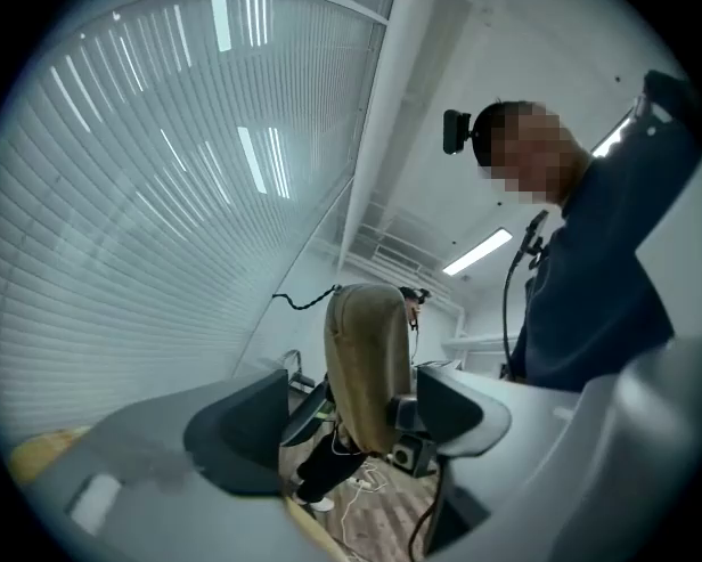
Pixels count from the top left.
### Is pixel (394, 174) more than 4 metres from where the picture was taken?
Nope.

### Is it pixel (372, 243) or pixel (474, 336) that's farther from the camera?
That would be pixel (372, 243).

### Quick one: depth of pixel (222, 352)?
0.6 metres from the camera.

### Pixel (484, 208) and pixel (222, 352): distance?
~3.1 metres

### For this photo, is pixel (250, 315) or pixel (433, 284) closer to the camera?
Pixel (250, 315) is nearer the lens.

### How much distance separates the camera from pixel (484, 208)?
Pixel (484, 208) sits about 2.0 metres away.

